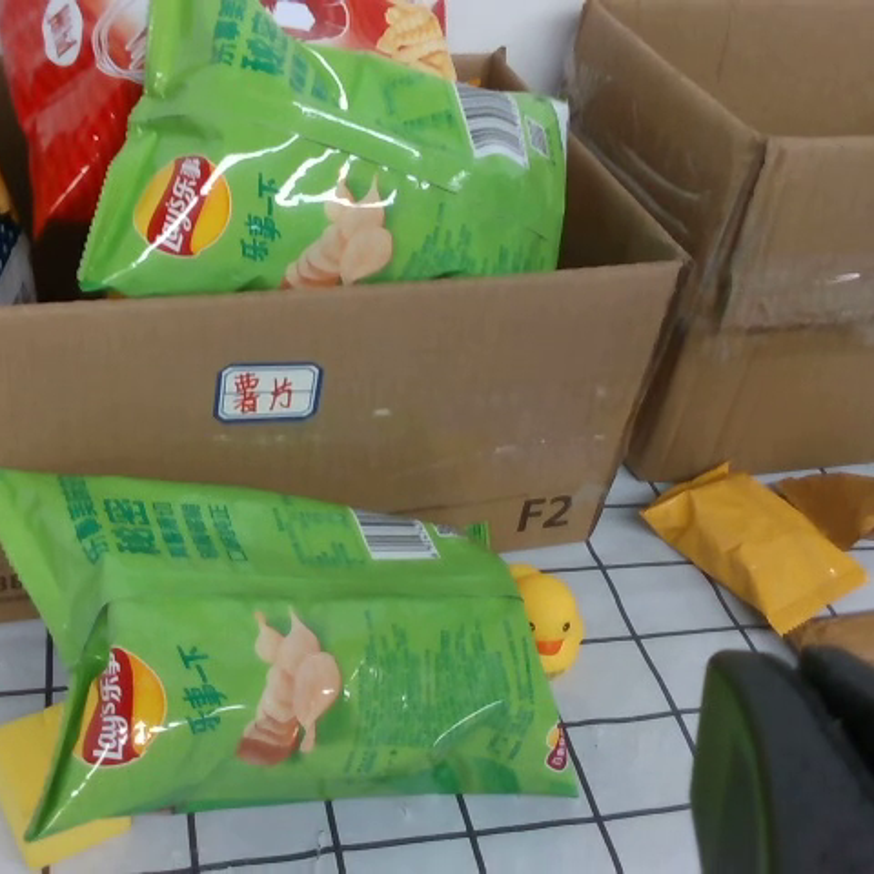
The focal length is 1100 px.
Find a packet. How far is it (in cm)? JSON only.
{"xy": [264, 647], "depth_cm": 34.5}
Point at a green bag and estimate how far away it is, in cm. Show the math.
Position in the image: (281, 162)
Edges: (323, 48), (323, 284)
Apparent size = 284 - 48 = 236 px
Physical size ~ 8.3 cm
Distance = focal length * physical size / apparent size = 1100 * 8.3 / 236 = 38.7 cm
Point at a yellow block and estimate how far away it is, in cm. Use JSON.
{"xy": [22, 745], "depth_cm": 36.3}
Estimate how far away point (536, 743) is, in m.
0.394
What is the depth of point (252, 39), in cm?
37.2
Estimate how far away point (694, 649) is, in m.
0.474
